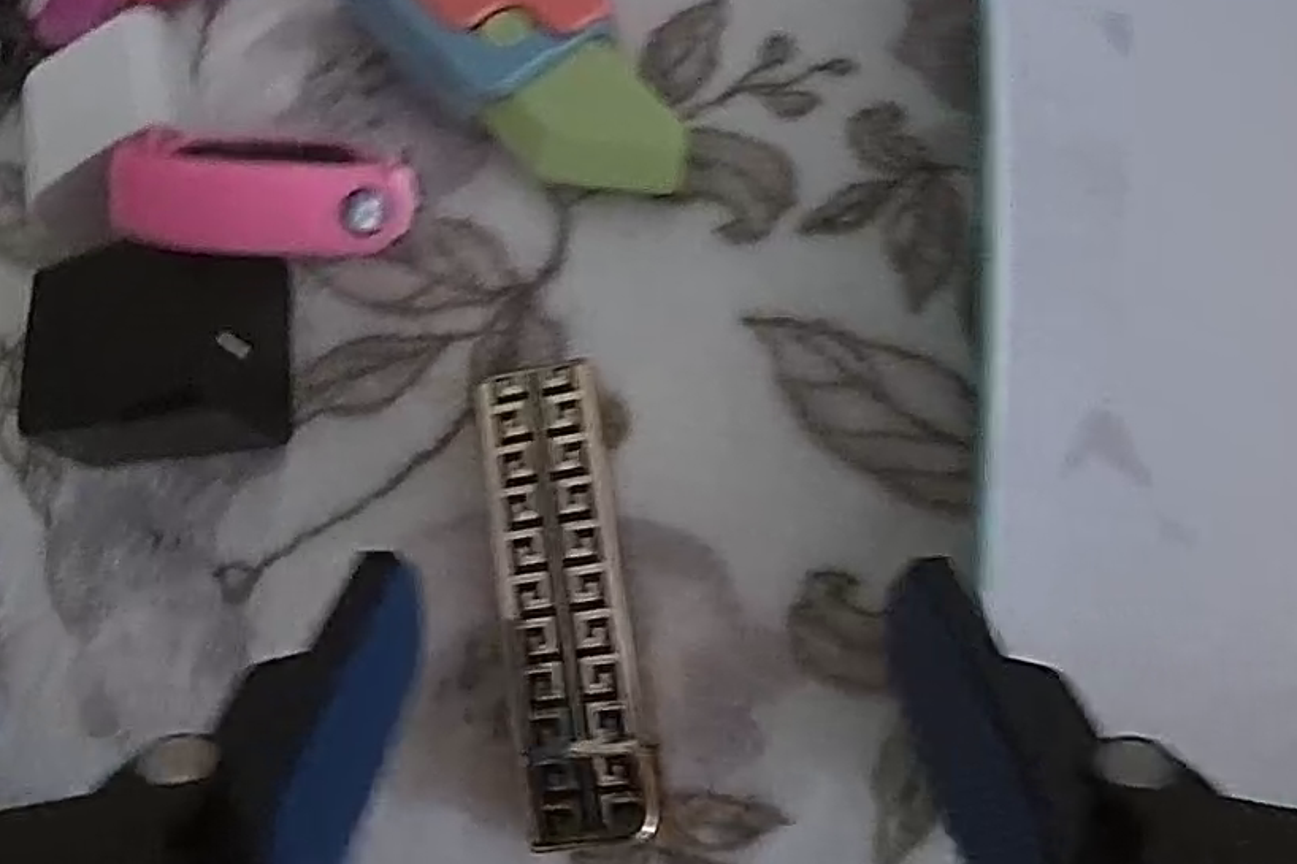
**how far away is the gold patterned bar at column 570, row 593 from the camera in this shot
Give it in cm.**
The distance from the camera to the gold patterned bar at column 570, row 593 is 14.7 centimeters.

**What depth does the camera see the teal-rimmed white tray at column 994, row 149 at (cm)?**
The distance between the lens and the teal-rimmed white tray at column 994, row 149 is 15.2 centimeters.

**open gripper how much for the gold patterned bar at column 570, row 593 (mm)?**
The estimated width of the gold patterned bar at column 570, row 593 is 20 millimeters.

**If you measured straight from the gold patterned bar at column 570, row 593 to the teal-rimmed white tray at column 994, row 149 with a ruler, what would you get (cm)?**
The 3D distance between the gold patterned bar at column 570, row 593 and the teal-rimmed white tray at column 994, row 149 comes to 9.9 centimeters.

